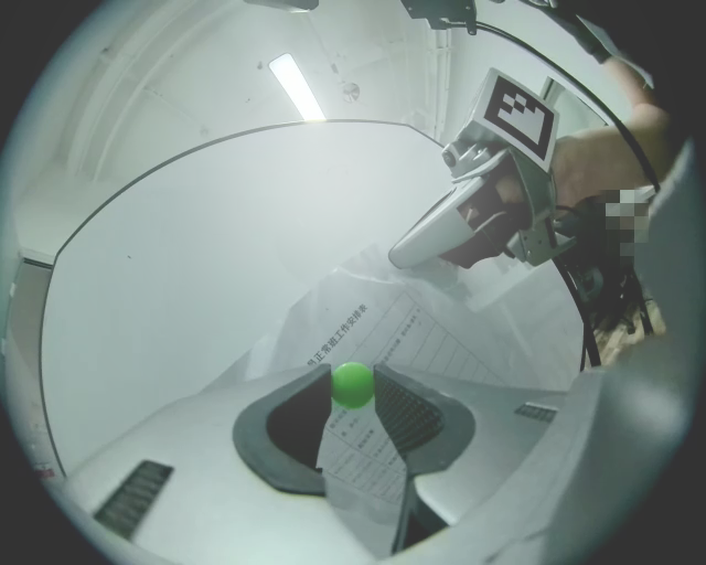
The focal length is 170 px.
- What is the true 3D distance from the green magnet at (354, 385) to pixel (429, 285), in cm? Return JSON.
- {"value_cm": 11.9}
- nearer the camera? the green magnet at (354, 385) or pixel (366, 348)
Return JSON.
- {"value": "green magnet at (354, 385)"}
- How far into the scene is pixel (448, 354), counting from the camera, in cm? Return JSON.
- {"value_cm": 13.3}
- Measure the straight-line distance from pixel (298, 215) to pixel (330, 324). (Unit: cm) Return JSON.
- {"value_cm": 12.5}
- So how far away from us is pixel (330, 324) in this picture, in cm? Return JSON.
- {"value_cm": 12.8}
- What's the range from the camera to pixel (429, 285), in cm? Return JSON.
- {"value_cm": 16.2}
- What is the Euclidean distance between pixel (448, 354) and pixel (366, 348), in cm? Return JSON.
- {"value_cm": 7.9}
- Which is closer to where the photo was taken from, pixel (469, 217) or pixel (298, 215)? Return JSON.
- {"value": "pixel (469, 217)"}
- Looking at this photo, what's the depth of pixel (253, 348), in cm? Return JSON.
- {"value_cm": 11.0}
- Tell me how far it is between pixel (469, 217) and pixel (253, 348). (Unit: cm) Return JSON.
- {"value_cm": 18.9}
